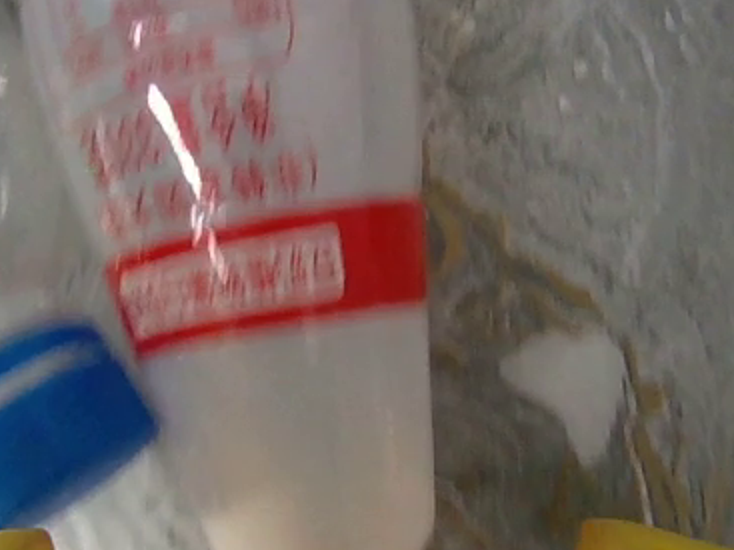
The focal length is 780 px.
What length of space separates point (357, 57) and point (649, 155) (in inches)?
2.55

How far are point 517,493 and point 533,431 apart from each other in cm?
1.0

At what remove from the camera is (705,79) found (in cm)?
13.6

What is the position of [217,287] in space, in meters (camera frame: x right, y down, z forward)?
(-0.018, 0.001, 0.093)

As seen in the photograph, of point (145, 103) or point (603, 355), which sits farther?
point (603, 355)

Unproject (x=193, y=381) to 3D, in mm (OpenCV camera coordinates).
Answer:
(-22, 13, 96)

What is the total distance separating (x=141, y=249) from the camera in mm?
96

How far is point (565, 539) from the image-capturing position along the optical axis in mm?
128

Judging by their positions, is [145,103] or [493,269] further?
[493,269]

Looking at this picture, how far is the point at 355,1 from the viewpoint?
92mm

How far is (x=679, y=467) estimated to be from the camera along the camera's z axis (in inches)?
5.06

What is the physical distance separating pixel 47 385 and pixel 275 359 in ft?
0.09

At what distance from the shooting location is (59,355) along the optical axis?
0.09 m

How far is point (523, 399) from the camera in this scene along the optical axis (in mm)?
132

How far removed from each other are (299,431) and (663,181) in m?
0.08

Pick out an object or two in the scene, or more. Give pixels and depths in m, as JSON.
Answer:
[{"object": "blue-capped bottle", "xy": [29, 419], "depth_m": 0.091}, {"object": "red-label bottle", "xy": [269, 391], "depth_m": 0.096}]

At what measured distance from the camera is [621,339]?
5.18 inches
